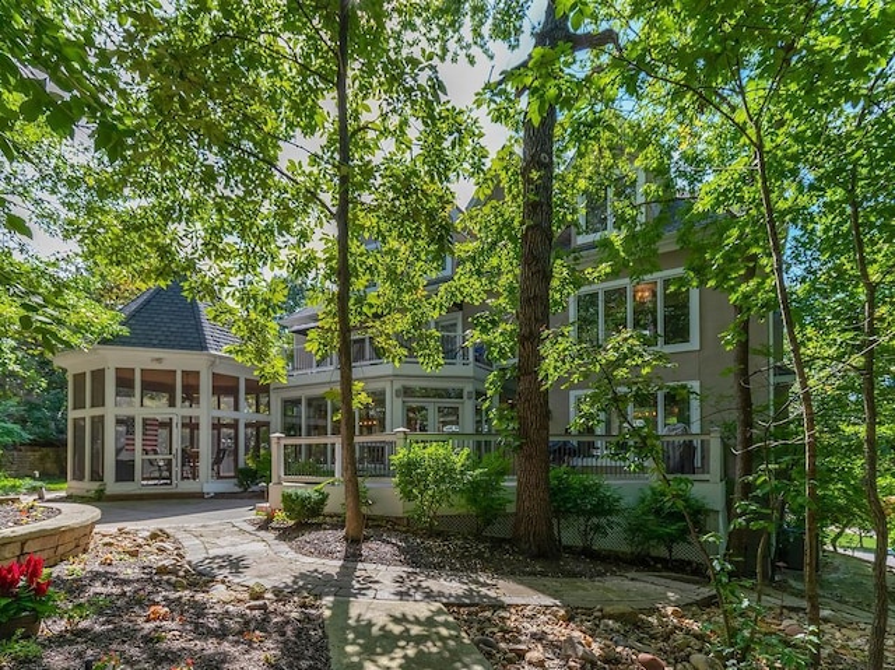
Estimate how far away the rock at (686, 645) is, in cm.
398.1
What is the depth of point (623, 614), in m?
4.461
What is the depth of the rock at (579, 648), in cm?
354.5
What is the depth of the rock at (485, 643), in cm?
364.8
